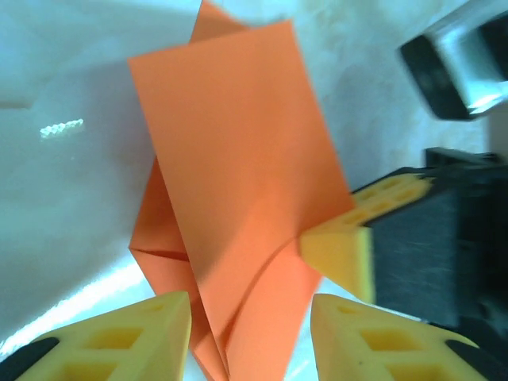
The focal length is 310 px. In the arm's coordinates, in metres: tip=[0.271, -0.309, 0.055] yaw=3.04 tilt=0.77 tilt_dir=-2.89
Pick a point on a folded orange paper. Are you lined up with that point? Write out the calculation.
Folded orange paper: at (239, 152)
Where the gripper would land if it went straight down: (204, 278)
Offset right in the picture ≈ 0.025 m
Offset up in the picture ≈ 0.043 m
Picture right, in the arm's axes = (cos(yaw), sin(yaw)) = (cos(3.04), sin(3.04)) = (-0.995, 0.101)
Picture up, in the arm's axes = (-sin(yaw), cos(yaw)) = (-0.101, -0.995)
Move = offset right · picture right + offset up · picture up = 0.025 · (-0.995, 0.101) + 0.043 · (-0.101, -0.995) = (-0.029, -0.040) m
Goal = tip + move = (0.271, -0.309) + (-0.029, -0.040) = (0.242, -0.349) m
Length of the move = √((-0.029)² + (-0.040)²) = 0.049 m
Lined up (within 0.02 m)? 0.049 ≥ 0.02, so no
